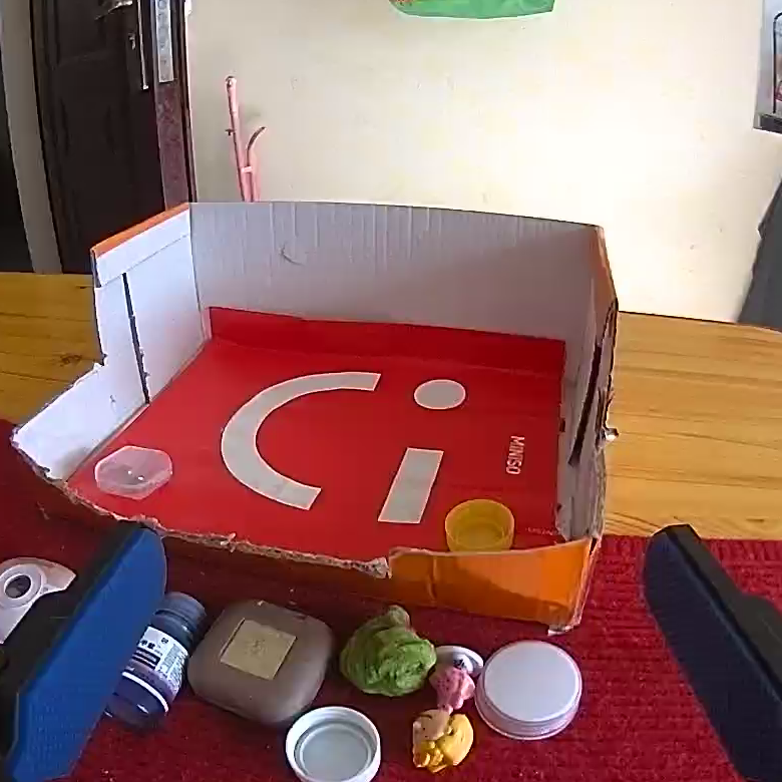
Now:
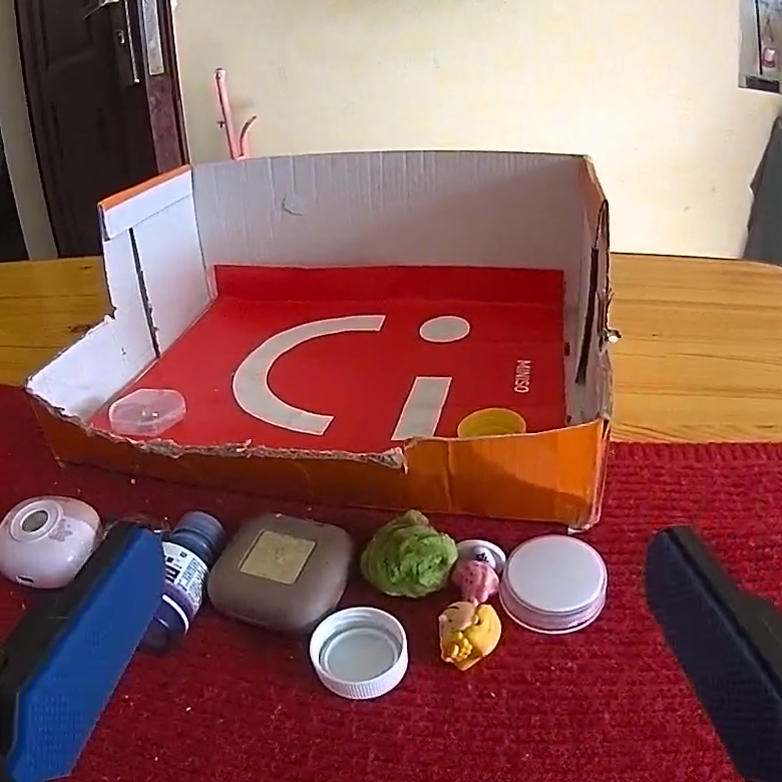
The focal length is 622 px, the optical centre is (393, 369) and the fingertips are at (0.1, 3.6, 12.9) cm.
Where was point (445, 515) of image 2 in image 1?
[427, 609]
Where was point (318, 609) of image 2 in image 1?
[295, 705]
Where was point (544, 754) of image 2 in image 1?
out of view
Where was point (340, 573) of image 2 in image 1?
[319, 669]
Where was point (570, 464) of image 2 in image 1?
[555, 577]
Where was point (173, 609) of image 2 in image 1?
[153, 694]
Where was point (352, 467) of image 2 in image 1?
[337, 571]
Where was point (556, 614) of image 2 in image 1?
[529, 723]
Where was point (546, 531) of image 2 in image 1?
[526, 634]
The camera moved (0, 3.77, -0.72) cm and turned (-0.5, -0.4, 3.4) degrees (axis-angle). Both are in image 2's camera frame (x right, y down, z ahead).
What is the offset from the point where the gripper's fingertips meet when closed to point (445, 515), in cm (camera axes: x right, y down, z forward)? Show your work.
Same point in image 1: (427, 609)
Lens distortion: too large to triangulate
Estimated depth ≈ 25.8 cm
Right of the camera ≈ 2.2 cm
Down from the camera ≈ 6.2 cm
From the fingertips = (right, down, depth) - fingertips = (2.2, 6.2, 25.8) - (0.1, 3.6, 12.9) = (2.1, 2.6, 12.9) cm
If I closed now, would that point be between the fingertips? no
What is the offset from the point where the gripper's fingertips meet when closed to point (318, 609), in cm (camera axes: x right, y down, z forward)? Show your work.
Same point in image 1: (295, 705)
Lens distortion: too large to triangulate
Estimated depth ≈ 21.5 cm
Right of the camera ≈ -2.7 cm
Down from the camera ≈ 8.8 cm
From the fingertips = (right, down, depth) - fingertips = (-2.7, 8.8, 21.5) - (0.1, 3.6, 12.9) = (-2.8, 5.2, 8.6) cm
If I closed now, would that point be between the fingertips? no
